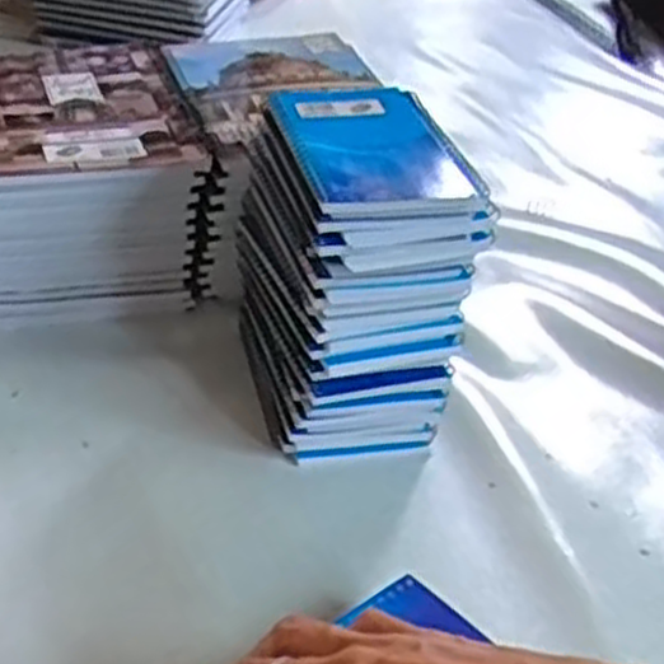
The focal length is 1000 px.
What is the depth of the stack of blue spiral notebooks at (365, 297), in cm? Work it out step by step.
Edges: (361, 88), (361, 457)
True size: about 21.6 cm
Size in pixels = 457 - 88 = 369 px
Distance from the camera = focal length * true size / size in pixels = 1000 * 21.6 / 369 = 58.5 cm
